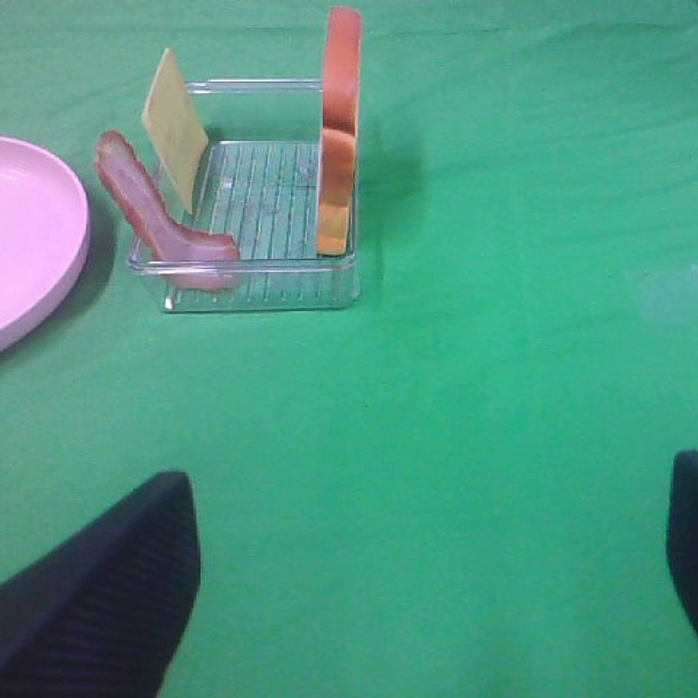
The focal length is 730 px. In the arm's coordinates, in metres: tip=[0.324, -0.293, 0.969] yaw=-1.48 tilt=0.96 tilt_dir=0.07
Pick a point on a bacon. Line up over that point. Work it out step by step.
Bacon: at (170, 240)
Going straight down, the gripper lands: below the image
Offset right in the image ≈ -0.141 m
Offset up in the image ≈ 0.253 m
Image right, in the arm's axes = (cos(yaw), sin(yaw)) = (cos(-1.48), sin(-1.48)) = (0.091, -0.996)
Image up, in the arm's axes = (-sin(yaw), cos(yaw)) = (0.996, 0.091)
Move = offset right × image right + offset up × image up = -0.141 × (0.091, -0.996) + 0.253 × (0.996, 0.091) = (0.239, 0.163) m
Goal = tip + move = (0.324, -0.293) + (0.239, 0.163) = (0.563, -0.130) m
Length of the move = √(0.239² + 0.163²) = 0.289 m
Already lined up (within 0.02 m)? 0.289 ≥ 0.02, so no
